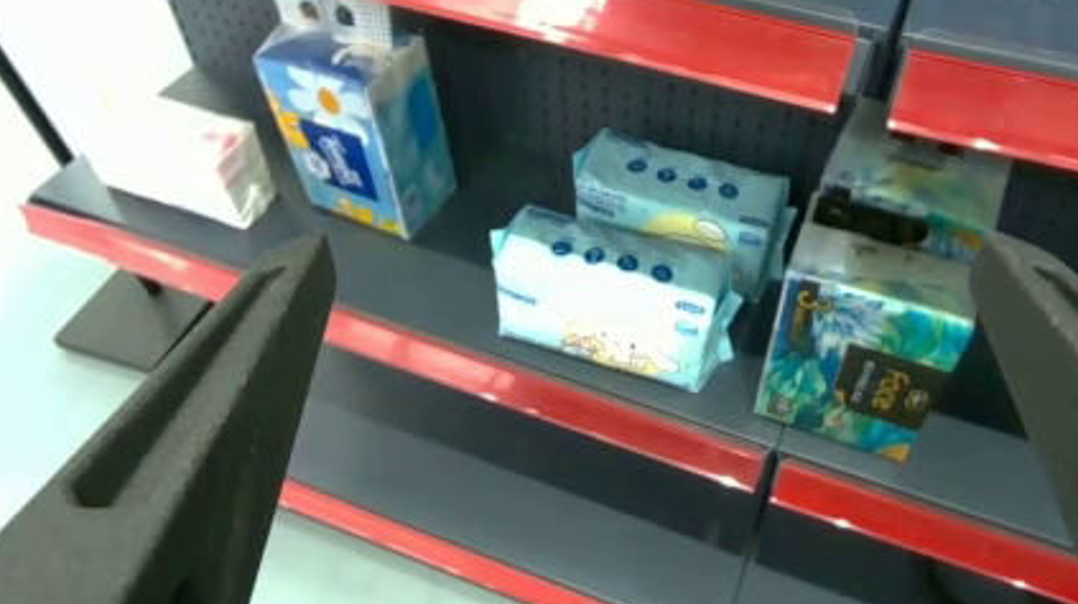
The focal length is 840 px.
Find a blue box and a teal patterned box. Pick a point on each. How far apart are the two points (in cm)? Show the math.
Blue box: pixel (350, 90), depth ≈ 72.9 cm
Teal patterned box: pixel (877, 309), depth ≈ 57.6 cm
Difference across the image ≈ 45.1 cm
Depth difference = 72.9 − 57.6 = 15.3 cm
Straight-line distance = √(difference across the image² + depth difference²) = √(45.1² + 15.3²) = 47.6 cm
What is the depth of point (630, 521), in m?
1.03
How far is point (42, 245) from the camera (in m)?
1.57
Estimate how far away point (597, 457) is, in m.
1.09
